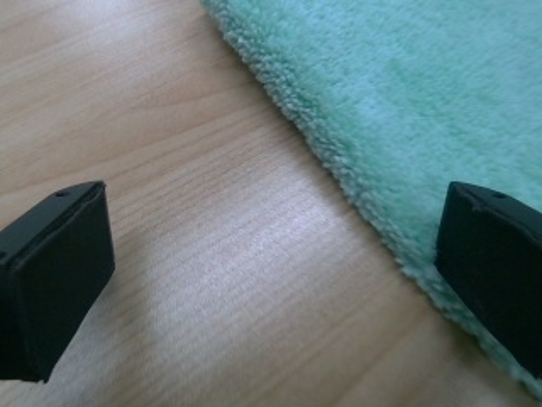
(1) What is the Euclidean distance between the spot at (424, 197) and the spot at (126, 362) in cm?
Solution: 8.8 cm.
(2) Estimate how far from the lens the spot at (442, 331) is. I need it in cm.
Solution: 9.9 cm.
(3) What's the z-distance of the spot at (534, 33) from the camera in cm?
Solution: 13.5 cm.
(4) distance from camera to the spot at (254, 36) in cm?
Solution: 11.5 cm.
